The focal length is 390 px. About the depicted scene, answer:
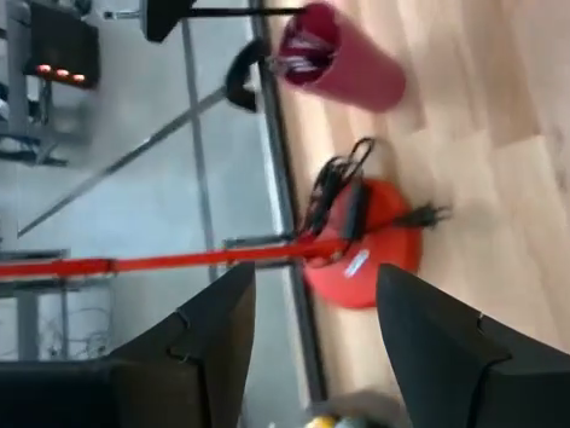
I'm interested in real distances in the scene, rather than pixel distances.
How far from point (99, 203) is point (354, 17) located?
2.913 m

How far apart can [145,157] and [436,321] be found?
263.5 cm

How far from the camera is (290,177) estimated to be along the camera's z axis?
1.672 ft

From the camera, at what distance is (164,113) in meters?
2.368

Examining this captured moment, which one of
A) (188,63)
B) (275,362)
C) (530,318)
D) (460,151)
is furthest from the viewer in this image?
(188,63)

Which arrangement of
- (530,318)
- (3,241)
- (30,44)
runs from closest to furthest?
(530,318), (30,44), (3,241)

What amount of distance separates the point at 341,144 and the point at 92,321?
2886 millimetres

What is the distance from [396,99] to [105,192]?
288.0 cm

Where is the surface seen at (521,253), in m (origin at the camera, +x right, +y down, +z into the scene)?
(0.200, 0.033, 0.329)

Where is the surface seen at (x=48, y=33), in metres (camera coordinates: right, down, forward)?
(-1.682, -1.286, 2.782)

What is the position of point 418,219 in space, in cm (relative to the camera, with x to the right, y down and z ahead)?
(12.2, 0.5, 35.8)

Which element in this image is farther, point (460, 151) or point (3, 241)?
point (3, 241)

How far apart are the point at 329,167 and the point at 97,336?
2819 millimetres

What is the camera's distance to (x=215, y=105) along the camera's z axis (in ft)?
6.659

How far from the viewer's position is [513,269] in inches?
13.09

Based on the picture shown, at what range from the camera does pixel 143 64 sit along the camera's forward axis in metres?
2.583

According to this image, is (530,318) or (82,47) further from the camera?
(82,47)

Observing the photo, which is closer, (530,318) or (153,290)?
(530,318)

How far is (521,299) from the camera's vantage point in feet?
1.073

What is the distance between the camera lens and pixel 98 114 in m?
3.040

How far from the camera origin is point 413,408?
83 millimetres

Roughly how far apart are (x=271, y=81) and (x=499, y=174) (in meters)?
0.318

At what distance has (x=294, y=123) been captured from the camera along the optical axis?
51.3 cm
